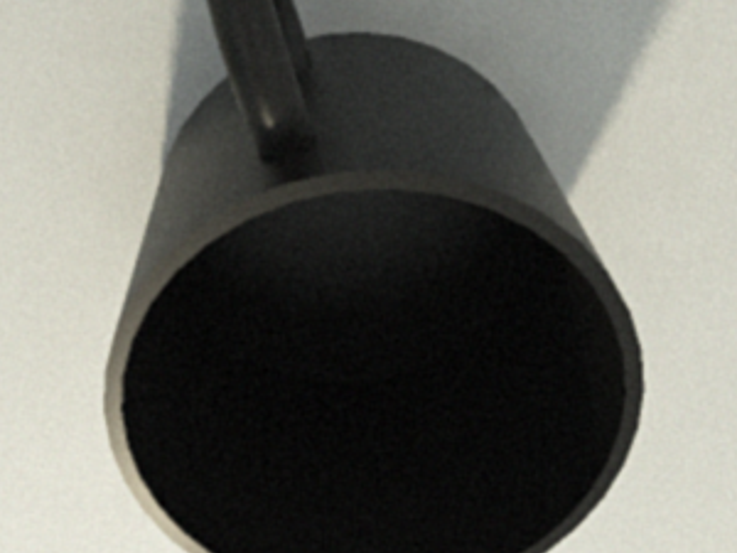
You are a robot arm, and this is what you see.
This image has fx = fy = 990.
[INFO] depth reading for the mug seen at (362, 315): 24.3 centimeters
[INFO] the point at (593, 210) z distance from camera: 23.8 centimeters
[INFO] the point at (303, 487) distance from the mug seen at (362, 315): 4.8 centimeters
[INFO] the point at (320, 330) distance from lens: 24.4 centimeters
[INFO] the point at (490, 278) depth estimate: 24.0 centimeters
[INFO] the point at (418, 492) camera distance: 21.3 centimeters
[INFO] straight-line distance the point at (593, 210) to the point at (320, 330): 7.0 centimeters
